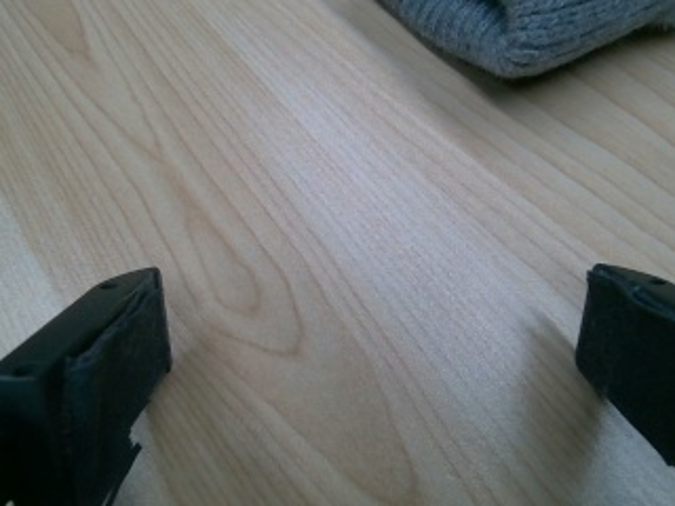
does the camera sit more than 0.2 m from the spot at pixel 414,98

no

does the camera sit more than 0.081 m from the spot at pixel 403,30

yes

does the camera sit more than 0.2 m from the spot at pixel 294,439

no

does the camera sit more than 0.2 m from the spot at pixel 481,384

no

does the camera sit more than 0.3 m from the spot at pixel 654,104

no

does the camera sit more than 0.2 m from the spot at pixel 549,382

no

